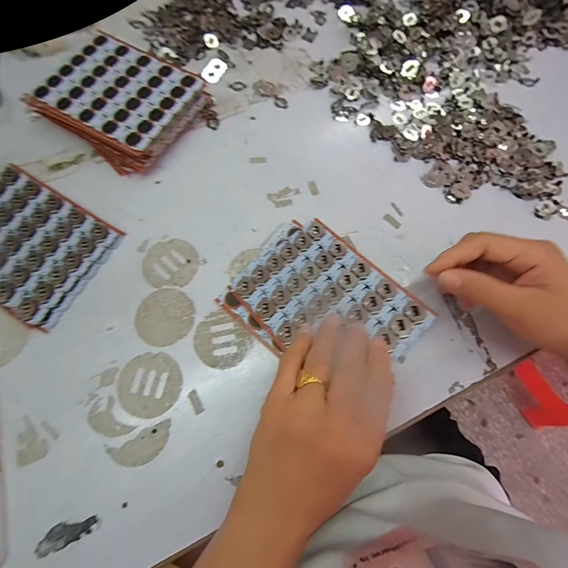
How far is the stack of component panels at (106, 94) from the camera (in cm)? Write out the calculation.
Edges: (66, 61), (177, 140)
Actual size ≈ 15.0 cm
Apparent size = √((177 - 66)² + (140 - 61)²) = 136 px
Focal length ≈ 310 px
Depth = focal length · actual size / apparent size = 310 · 15.0 / 136 = 34.2 cm
